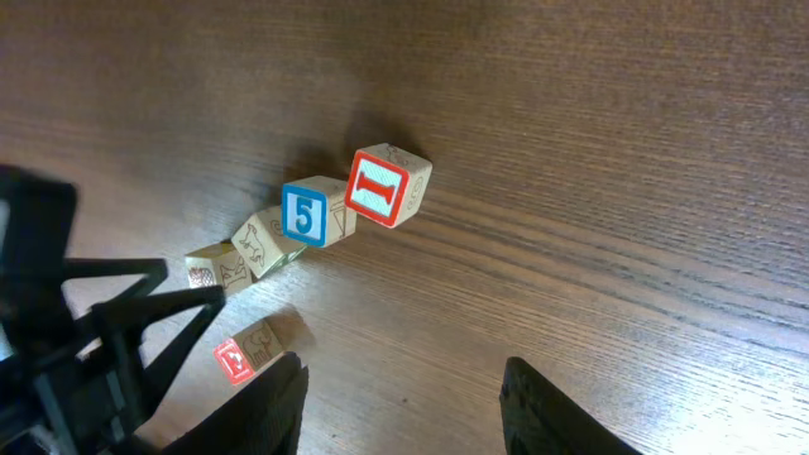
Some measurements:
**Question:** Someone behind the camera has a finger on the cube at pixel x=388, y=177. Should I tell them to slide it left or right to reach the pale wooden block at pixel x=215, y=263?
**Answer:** left

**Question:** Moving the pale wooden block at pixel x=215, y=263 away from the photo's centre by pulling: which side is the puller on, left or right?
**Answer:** left

